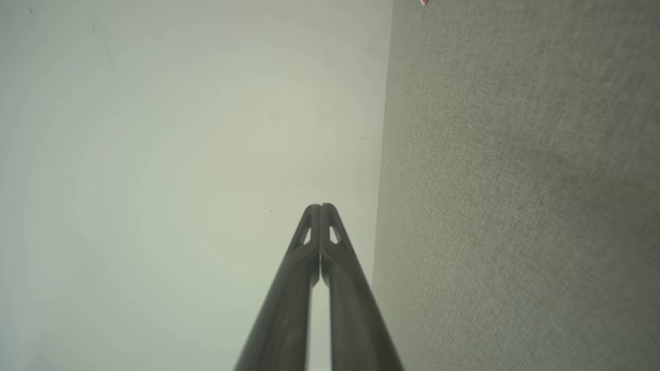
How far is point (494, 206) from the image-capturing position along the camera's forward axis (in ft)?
0.570

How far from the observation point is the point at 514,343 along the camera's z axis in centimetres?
16.3

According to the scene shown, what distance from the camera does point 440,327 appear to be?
254 mm

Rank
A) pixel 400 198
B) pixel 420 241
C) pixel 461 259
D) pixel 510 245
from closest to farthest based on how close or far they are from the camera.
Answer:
pixel 510 245 < pixel 461 259 < pixel 420 241 < pixel 400 198

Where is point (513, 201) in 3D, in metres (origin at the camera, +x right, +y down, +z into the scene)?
(0.116, -0.002, 0.157)

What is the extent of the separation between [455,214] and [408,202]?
10.8cm

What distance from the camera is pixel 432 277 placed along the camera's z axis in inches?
10.45

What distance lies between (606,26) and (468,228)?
14.0 cm

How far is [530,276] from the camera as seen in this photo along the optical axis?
148 mm

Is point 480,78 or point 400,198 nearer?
point 480,78

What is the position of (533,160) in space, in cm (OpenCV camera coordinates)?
(11.6, -2.5, 14.2)

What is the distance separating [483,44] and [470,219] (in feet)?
0.415

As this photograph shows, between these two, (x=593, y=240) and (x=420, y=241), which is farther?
(x=420, y=241)

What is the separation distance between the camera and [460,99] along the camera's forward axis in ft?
0.665

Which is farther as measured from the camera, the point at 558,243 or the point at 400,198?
the point at 400,198

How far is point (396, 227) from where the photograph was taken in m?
0.374

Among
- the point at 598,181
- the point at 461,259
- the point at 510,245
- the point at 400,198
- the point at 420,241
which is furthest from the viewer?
the point at 400,198

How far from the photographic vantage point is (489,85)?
0.171m

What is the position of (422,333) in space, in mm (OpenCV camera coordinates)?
(110, 153, 298)

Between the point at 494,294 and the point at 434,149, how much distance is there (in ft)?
0.456

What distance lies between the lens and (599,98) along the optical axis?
107 mm

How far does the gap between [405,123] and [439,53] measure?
10.2 cm

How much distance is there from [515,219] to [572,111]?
0.219ft
